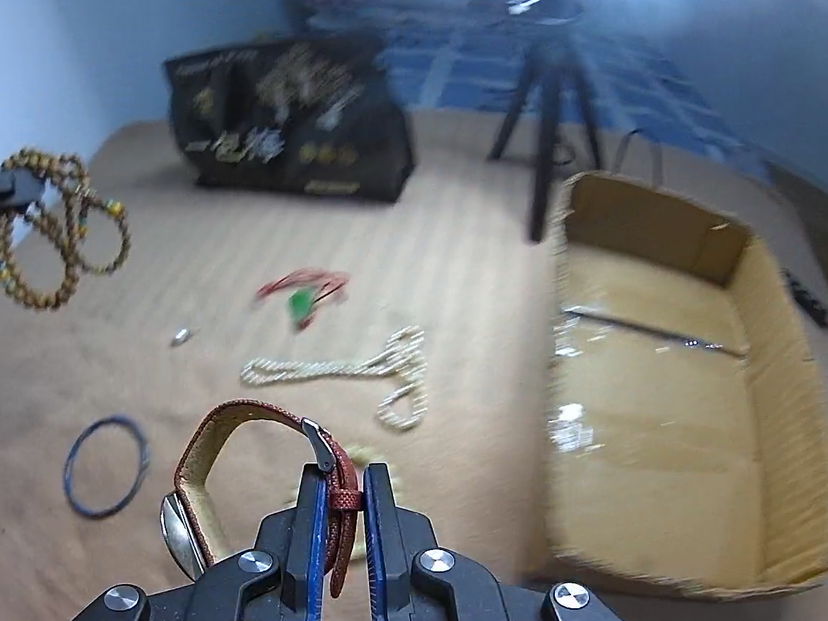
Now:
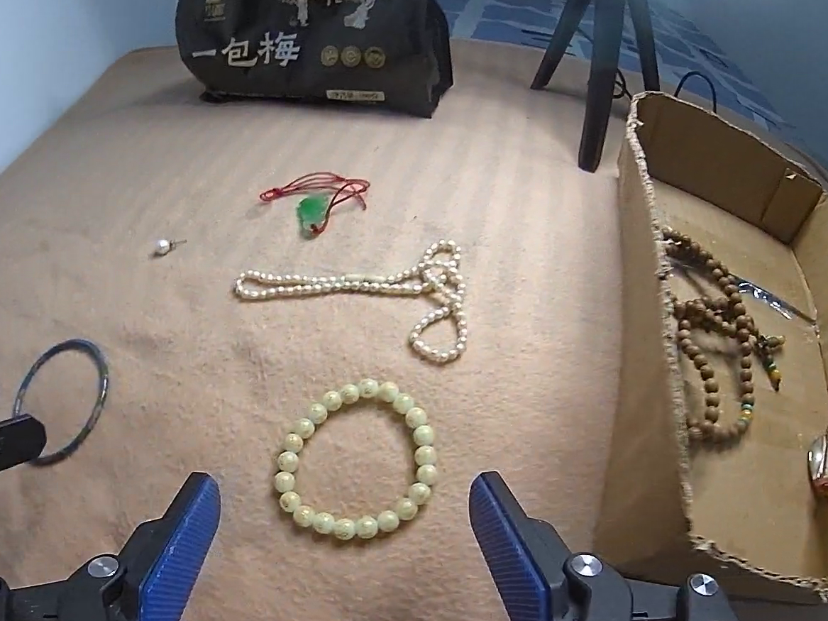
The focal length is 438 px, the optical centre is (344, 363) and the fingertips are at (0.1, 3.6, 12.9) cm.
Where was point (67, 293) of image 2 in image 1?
[100, 374]
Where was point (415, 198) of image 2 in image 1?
[385, 288]
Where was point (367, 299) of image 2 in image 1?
[348, 381]
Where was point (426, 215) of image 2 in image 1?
[393, 304]
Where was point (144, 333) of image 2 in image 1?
[172, 413]
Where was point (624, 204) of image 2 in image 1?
[558, 280]
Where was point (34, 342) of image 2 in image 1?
[76, 416]
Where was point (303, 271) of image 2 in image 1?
[297, 359]
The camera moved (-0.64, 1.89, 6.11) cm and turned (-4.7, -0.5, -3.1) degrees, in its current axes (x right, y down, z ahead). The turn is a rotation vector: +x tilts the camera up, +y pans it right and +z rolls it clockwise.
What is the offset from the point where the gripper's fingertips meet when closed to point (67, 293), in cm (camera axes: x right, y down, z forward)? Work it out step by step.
Same point in image 1: (100, 374)
Lens distortion: too large to triangulate
Estimated depth ≈ 23.1 cm
Right of the camera ≈ -17.3 cm
Down from the camera ≈ -4.4 cm
From the fingertips = (right, down, depth) - fingertips = (-17.3, -4.4, 23.1) - (0.1, 3.6, 12.9) = (-17.4, -8.0, 10.2) cm
Between the fingers? no
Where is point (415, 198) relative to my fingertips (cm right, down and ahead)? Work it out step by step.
Same point in image 1: (385, 288)
Lens distortion: too large to triangulate
Estimated depth ≈ 23.0 cm
Right of the camera ≈ 4.0 cm
Down from the camera ≈ -9.2 cm
From the fingertips = (right, down, depth) - fingertips = (4.0, -9.2, 23.0) - (0.1, 3.6, 12.9) = (3.9, -12.8, 10.1) cm
Between the fingers? no
